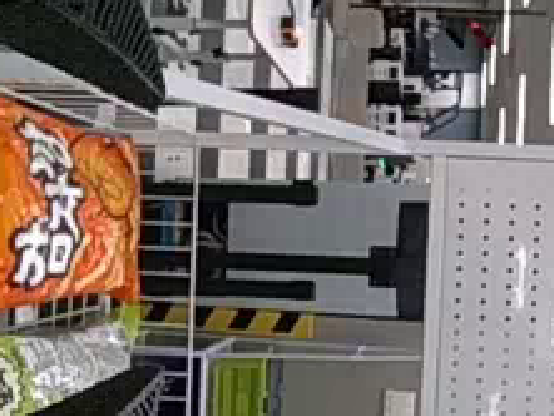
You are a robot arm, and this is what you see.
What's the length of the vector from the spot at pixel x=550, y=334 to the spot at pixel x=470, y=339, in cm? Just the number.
8.2
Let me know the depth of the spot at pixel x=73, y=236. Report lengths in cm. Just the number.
47.6
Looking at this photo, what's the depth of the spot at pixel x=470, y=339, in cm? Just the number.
51.7
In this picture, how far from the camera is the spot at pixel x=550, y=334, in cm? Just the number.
50.3
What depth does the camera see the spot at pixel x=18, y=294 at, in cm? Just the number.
43.0
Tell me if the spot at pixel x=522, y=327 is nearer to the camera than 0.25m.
No.
